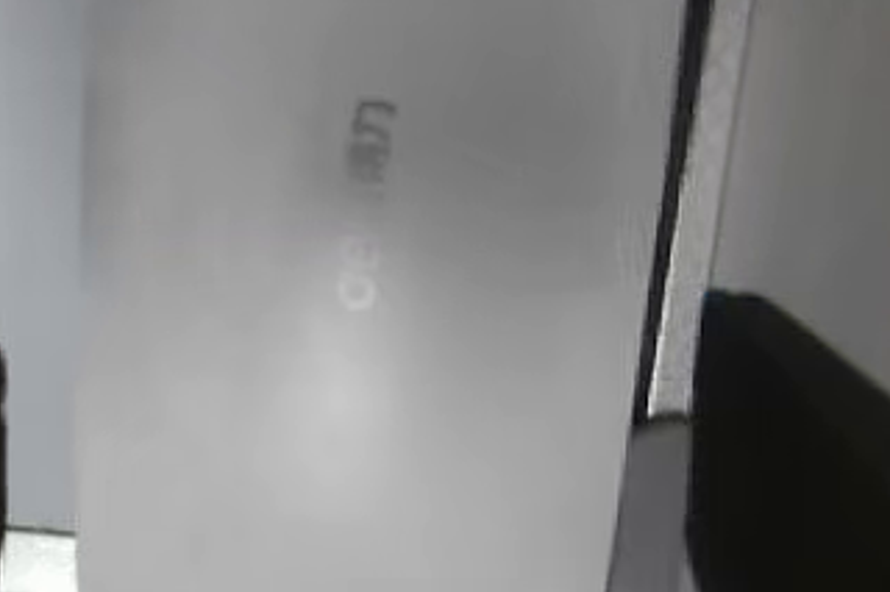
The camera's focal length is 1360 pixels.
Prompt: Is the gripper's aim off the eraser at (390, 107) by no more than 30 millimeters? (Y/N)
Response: Y

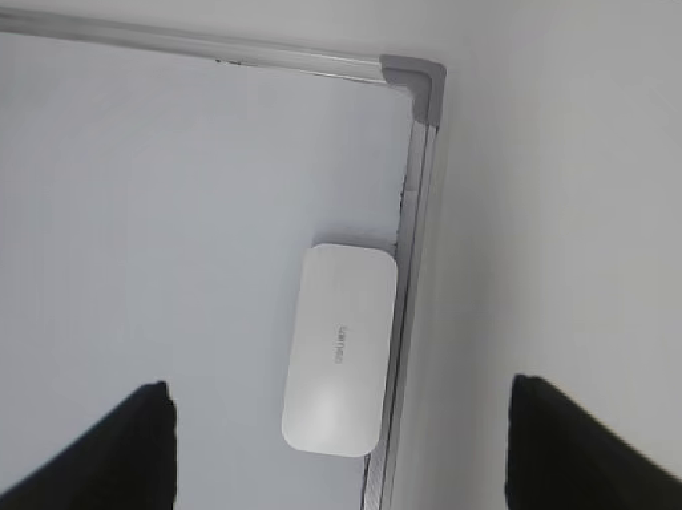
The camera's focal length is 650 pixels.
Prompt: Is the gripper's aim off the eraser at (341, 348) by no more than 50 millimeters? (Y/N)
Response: N

